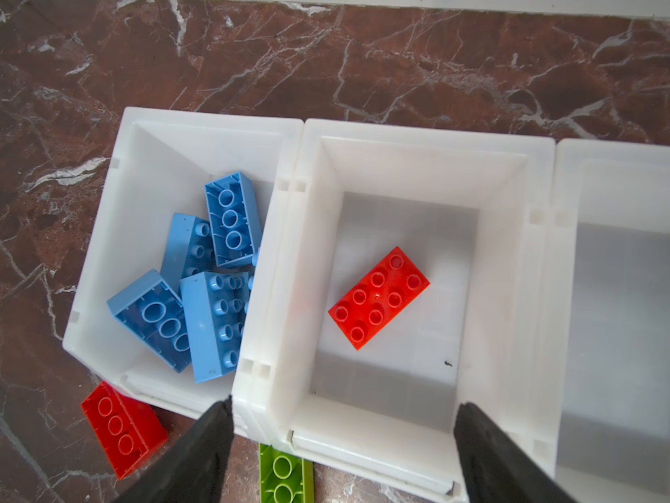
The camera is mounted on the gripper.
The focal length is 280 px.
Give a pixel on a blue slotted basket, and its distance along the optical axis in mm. No blue slotted basket in this image.
Give a pixel on any end bin, and its distance along the optical axis in mm. (x=627, y=182), 128 millimetres
